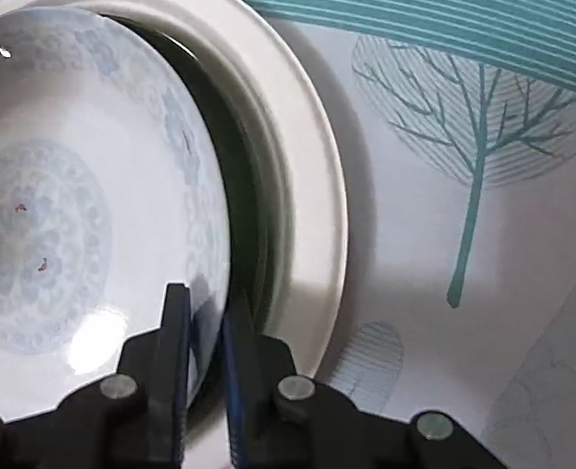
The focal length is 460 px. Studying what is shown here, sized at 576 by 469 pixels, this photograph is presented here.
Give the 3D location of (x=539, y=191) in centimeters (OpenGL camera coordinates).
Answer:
(8.9, 1.2, -14.1)

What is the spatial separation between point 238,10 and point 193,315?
0.334 ft

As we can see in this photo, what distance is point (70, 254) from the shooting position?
145 millimetres

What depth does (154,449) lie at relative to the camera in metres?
0.069

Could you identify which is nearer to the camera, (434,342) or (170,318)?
(170,318)

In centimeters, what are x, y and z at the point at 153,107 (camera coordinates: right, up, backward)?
(-4.2, 4.0, -13.6)

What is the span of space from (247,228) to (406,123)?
0.214 feet

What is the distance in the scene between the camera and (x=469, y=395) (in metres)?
0.141

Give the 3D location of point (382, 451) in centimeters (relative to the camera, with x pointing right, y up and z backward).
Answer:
(1.9, -3.9, -7.5)

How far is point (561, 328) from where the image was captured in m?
0.137

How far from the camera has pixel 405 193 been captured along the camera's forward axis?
14.8 cm

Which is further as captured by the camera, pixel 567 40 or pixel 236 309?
pixel 567 40

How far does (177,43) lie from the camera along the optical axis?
14.8 centimetres

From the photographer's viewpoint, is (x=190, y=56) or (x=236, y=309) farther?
(x=190, y=56)

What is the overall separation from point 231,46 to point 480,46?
0.091 meters

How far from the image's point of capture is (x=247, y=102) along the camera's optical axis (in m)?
0.142

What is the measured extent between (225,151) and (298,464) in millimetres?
98

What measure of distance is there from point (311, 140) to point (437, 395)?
95 millimetres

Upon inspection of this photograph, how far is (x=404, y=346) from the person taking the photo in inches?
5.72

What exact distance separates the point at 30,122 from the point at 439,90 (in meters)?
0.154

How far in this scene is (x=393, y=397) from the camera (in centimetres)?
14.5
